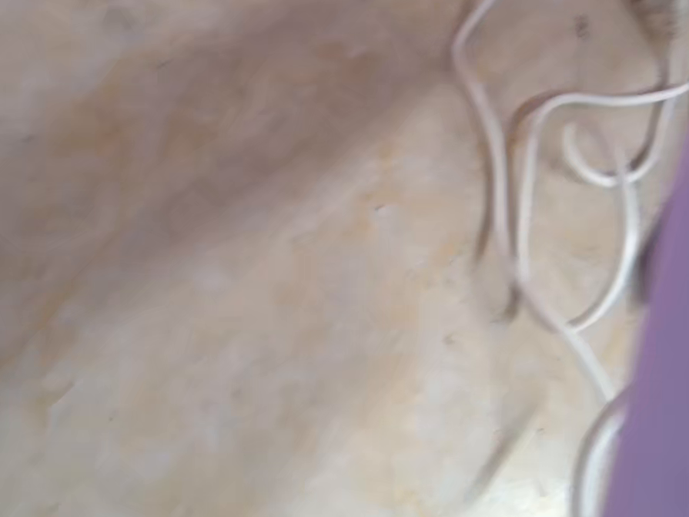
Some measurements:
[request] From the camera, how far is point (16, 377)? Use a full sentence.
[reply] The camera's distance to point (16, 377) comes out to 9.9in.
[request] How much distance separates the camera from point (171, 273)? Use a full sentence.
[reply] The camera's distance to point (171, 273) comes out to 11.2in.
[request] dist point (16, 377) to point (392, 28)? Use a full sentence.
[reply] Going straight from point (16, 377) to point (392, 28) covers 12.1in.
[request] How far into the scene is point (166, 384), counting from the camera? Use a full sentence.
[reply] In this image, the depth of point (166, 384) is roughly 10.5in.
